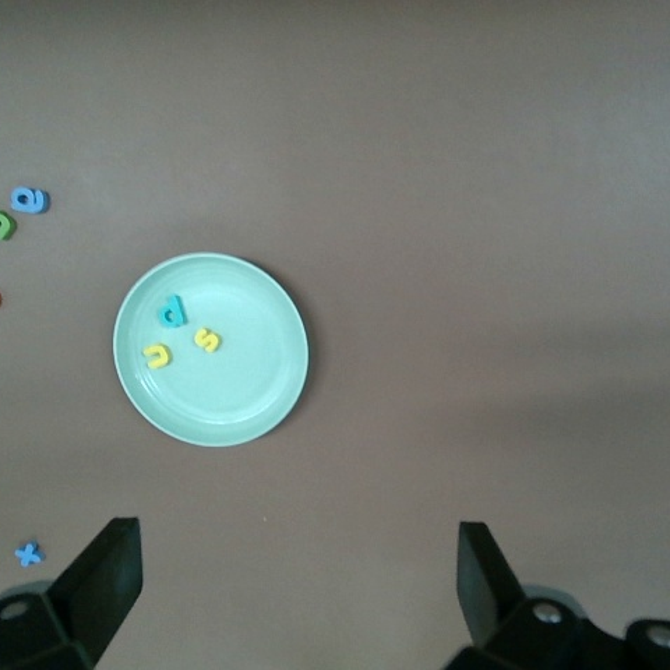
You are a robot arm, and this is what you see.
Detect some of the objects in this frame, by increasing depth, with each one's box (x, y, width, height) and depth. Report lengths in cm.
1. blue letter: [10, 187, 40, 27]; 54.9 cm
2. yellow letter: [194, 328, 27, 25]; 55.6 cm
3. blue letter: [158, 296, 29, 32]; 55.6 cm
4. turquoise plate: [113, 253, 195, 194]; 55.7 cm
5. yellow letter: [142, 343, 30, 25]; 56.1 cm

